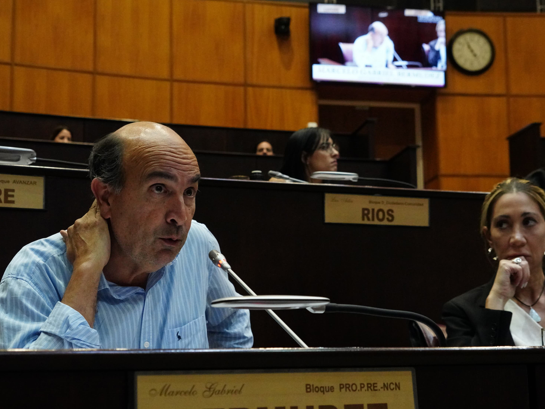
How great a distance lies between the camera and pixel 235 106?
24.6 feet

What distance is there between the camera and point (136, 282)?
152 cm

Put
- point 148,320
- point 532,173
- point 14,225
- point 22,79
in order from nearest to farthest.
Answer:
point 148,320 → point 14,225 → point 532,173 → point 22,79

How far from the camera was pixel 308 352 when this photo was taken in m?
0.85

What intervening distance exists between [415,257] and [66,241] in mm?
1385

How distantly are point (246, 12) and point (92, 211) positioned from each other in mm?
6396

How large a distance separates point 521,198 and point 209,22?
19.0 ft

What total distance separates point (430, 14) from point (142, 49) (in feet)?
9.73

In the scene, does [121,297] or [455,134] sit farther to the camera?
[455,134]

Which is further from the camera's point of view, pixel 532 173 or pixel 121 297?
pixel 532 173

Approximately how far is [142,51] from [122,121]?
69.0 inches

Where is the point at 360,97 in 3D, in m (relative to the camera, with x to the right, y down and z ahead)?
(0.95, -1.15, 7.96)

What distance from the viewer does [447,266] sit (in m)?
2.54

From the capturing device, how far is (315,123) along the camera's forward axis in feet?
24.4

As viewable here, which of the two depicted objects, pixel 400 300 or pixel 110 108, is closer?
pixel 400 300

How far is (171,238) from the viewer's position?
1.46 meters

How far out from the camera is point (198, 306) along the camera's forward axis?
5.06ft

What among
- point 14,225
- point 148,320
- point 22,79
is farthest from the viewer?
point 22,79

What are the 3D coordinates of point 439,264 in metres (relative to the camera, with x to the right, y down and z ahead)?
(0.58, 0.21, 2.54)

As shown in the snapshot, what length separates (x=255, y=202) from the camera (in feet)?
7.86

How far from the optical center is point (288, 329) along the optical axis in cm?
131

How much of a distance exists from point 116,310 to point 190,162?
33 cm

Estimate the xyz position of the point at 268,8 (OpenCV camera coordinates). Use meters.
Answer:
(-0.04, -2.01, 7.64)
